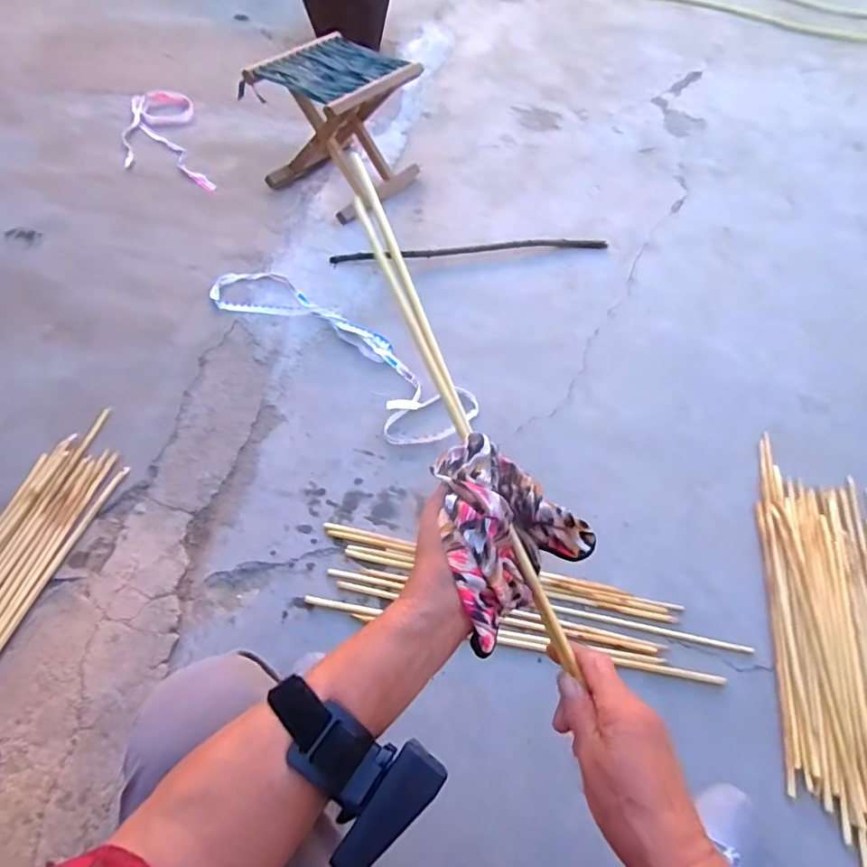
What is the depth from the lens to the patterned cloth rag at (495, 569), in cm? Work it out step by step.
Opposite edges: (467, 436), (588, 557)
True size parallel to the image plane ≈ 11.7 cm
Size in the image = √((588 − 467)² + (557 − 436)²) = 171 px
Focal length ≈ 530 px
Depth = focal length × true size ÷ size in the image = 530 × 11.7 ÷ 171 = 36.3 cm
